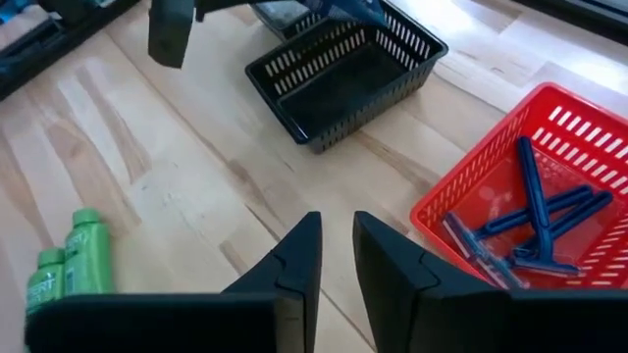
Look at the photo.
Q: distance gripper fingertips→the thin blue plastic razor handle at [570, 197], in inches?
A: 8.9 inches
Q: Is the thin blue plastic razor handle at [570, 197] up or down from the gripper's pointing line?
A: down
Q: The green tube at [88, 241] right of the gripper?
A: nope
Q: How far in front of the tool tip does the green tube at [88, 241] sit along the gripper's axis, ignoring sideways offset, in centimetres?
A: 15.8 centimetres
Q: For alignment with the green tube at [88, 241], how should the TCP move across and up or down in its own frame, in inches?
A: left 8.6 inches and down 4.1 inches
